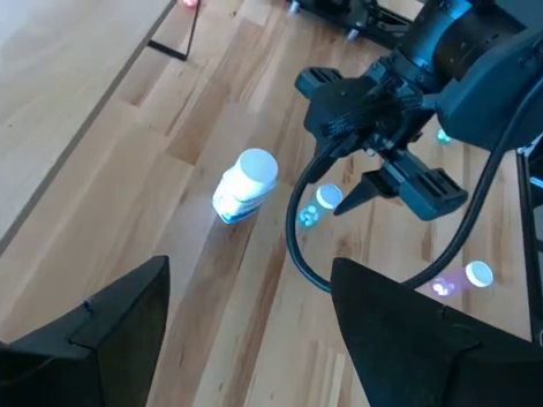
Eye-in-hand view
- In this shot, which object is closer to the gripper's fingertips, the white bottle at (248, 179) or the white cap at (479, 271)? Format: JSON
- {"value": "white bottle"}
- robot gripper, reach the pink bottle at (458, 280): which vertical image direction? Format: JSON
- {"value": "down"}
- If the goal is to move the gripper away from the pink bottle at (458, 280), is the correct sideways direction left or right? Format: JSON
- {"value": "left"}
